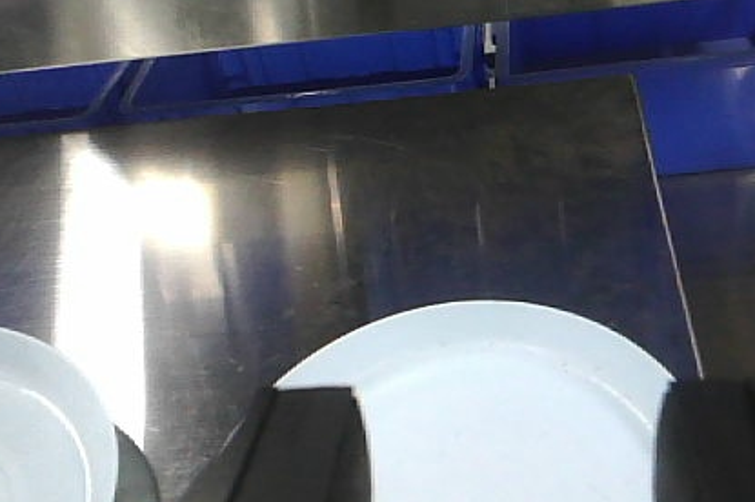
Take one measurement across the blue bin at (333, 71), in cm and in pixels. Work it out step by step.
Actual size ≈ 44.5 cm
Opposite edges: (124, 92), (481, 57)
Size in the image = √((481 - 124)² + (92 - 57)²) = 359 px
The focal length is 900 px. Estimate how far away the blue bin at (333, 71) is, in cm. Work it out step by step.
Depth = focal length · actual size / size in the image = 900 · 44.5 / 359 = 111.6 cm
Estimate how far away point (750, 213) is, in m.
1.052
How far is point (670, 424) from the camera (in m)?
0.104
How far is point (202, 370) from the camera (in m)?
0.397
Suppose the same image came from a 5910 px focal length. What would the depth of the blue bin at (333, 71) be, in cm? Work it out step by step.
Depth = focal length · actual size / size in the image = 5910 · 44.5 / 359 = 732.6 cm
